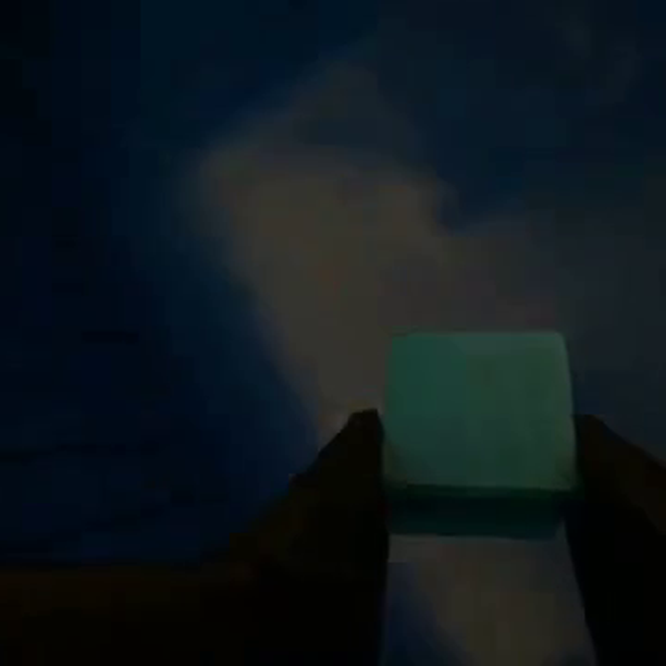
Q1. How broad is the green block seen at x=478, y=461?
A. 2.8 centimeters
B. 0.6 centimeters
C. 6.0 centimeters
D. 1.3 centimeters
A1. A

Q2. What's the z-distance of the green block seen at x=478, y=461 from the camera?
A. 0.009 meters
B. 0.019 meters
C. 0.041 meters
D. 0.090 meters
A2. D

